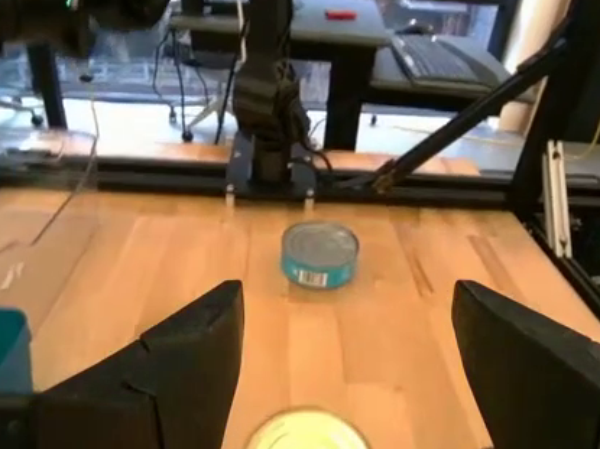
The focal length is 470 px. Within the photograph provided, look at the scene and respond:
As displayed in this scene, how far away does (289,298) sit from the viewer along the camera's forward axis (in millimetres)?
496

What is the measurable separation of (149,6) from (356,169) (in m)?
0.454

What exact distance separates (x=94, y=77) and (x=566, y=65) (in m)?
3.175

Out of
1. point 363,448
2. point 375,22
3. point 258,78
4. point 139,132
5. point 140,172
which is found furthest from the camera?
point 139,132

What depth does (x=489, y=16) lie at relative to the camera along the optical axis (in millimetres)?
3419

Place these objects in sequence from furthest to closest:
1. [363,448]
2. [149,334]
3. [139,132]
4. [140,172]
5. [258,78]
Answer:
[139,132] → [140,172] → [258,78] → [363,448] → [149,334]

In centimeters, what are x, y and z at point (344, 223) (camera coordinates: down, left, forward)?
(-0.2, -6.1, 63.6)

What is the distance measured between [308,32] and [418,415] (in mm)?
820

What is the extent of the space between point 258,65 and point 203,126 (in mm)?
2423

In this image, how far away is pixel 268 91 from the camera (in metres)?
0.571

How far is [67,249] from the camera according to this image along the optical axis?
53.5cm

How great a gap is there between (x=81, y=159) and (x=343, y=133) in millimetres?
600

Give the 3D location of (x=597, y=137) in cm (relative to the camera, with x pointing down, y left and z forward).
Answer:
(-63.4, -217.4, 338.2)

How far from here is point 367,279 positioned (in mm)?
534

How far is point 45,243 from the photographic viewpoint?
538 millimetres

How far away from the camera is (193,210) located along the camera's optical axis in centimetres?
63.0

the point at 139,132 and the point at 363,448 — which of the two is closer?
the point at 363,448

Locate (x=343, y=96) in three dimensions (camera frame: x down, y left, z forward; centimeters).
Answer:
(-29.0, -9.7, 105.0)

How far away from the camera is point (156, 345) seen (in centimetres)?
7.2

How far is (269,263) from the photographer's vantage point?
21.49 inches

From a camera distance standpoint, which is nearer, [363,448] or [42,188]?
[363,448]

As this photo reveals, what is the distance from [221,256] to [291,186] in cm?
16.2

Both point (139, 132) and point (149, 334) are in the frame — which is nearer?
point (149, 334)
